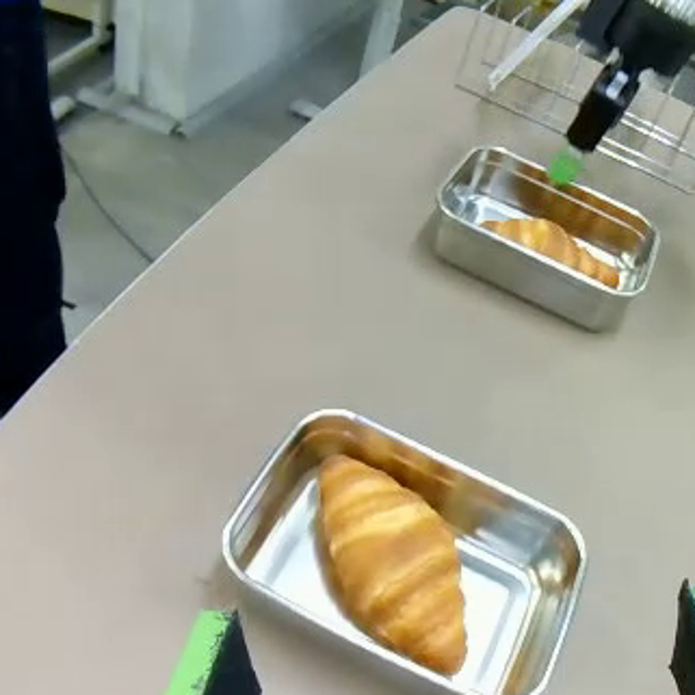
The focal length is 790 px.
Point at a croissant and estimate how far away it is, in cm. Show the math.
Location: (390, 548)
Opposite edges: (332, 578), (455, 552)
Size in the image = √((455 − 332)² + (578 − 552)²) = 126 px
True size ≈ 7.1 cm
Distance from the camera = focal length × true size ÷ size in the image = 790 × 7.1 ÷ 126 = 44.5 cm
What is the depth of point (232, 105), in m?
2.31
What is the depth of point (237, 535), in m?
0.41
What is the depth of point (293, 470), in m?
0.47
